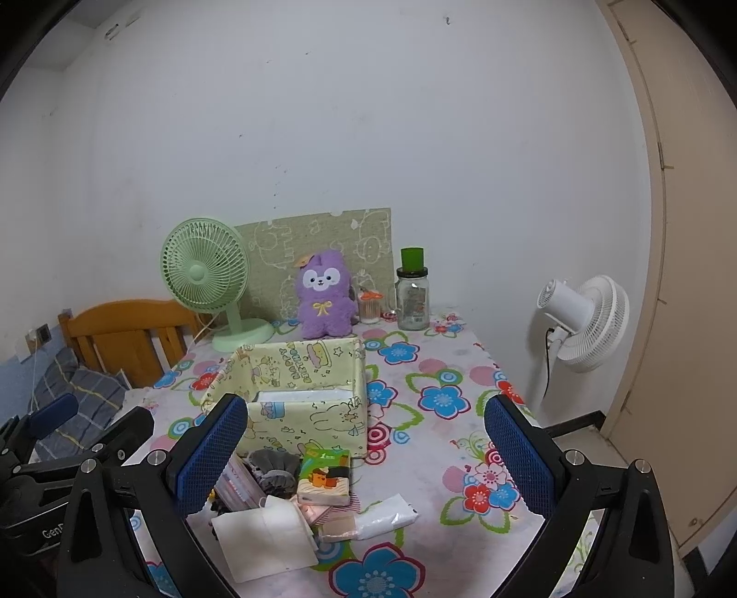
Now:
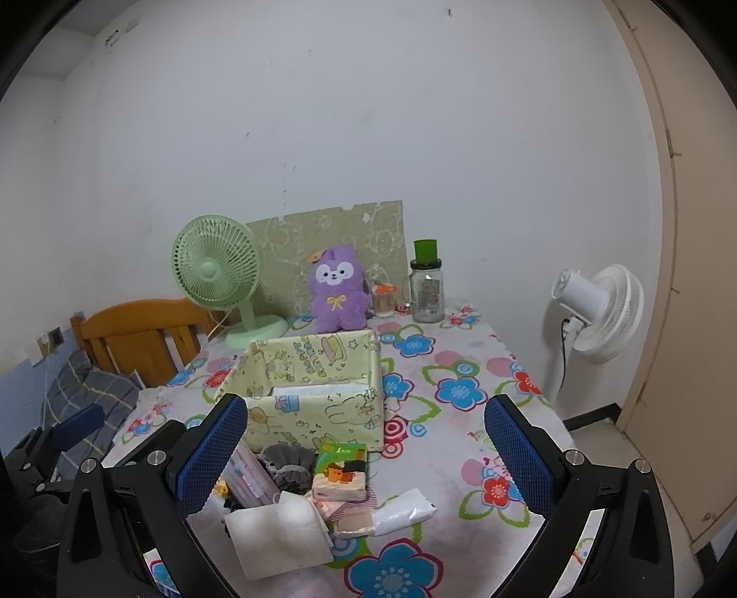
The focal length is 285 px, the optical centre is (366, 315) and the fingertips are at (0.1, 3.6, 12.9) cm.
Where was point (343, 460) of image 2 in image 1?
[327, 465]
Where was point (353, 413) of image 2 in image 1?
[338, 420]
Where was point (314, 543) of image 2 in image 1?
[300, 547]
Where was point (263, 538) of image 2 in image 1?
[250, 541]
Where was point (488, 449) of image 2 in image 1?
[470, 457]
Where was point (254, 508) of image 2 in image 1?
[241, 512]
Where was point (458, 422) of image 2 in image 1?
[441, 430]
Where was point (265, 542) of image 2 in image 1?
[251, 545]
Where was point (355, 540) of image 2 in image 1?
[339, 544]
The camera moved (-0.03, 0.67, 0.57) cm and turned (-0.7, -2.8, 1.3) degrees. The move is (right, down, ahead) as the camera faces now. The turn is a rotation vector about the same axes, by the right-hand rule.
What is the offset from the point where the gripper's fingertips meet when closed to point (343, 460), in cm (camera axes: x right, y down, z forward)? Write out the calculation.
In image 1: (327, 465)
Lens distortion: too large to triangulate
Depth ~ 27.6 cm
Right of the camera ~ -2.5 cm
Down from the camera ~ 15.5 cm
From the fingertips = (right, down, depth) - fingertips = (-2.5, 15.5, 27.6) - (0.1, 3.6, 12.9) = (-2.6, 11.9, 14.7) cm
Would the fingertips close on that exact spot? no
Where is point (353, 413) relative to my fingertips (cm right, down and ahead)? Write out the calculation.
In image 1: (338, 420)
Lens distortion: small
Corrected for the turn = (338, 420) rotated by (0.7, 2.8, -1.3) degrees = (354, 416)
Parallax in y = 416 - 413 = 3 px, too small to triangulate
Depth ~ 28.6 cm
Right of the camera ~ -1.3 cm
Down from the camera ~ 10.3 cm
From the fingertips = (right, down, depth) - fingertips = (-1.3, 10.3, 28.6) - (0.1, 3.6, 12.9) = (-1.4, 6.7, 15.7) cm
Would the fingertips close on that exact spot? no
